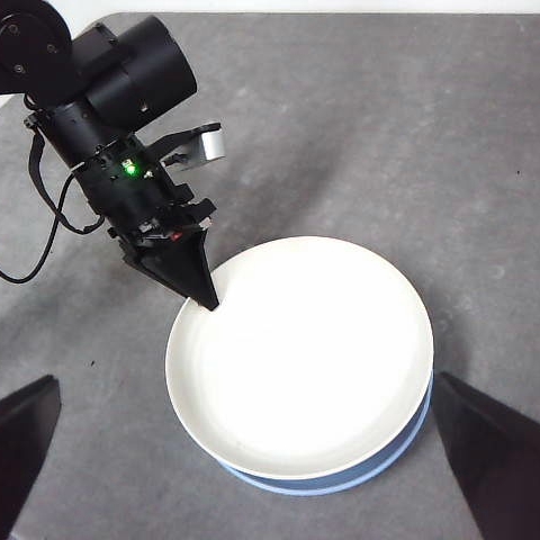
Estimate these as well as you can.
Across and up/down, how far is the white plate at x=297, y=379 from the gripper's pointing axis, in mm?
40mm right, 148mm down

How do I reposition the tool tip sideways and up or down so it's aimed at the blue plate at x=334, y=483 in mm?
61mm right, 192mm down

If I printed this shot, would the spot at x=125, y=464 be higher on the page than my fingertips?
no

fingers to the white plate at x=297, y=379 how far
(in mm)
approximately 274mm

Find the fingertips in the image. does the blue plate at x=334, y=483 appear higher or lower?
lower

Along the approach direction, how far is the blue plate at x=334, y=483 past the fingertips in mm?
approximately 168mm

